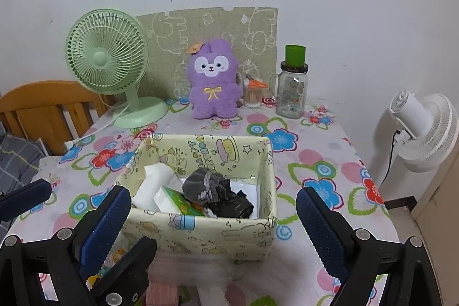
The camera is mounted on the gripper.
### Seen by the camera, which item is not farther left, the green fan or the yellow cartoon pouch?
The yellow cartoon pouch

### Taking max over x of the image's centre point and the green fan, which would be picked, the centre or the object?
The centre

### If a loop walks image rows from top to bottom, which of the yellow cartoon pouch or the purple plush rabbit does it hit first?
The purple plush rabbit

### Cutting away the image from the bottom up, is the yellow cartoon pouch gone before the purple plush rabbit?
Yes

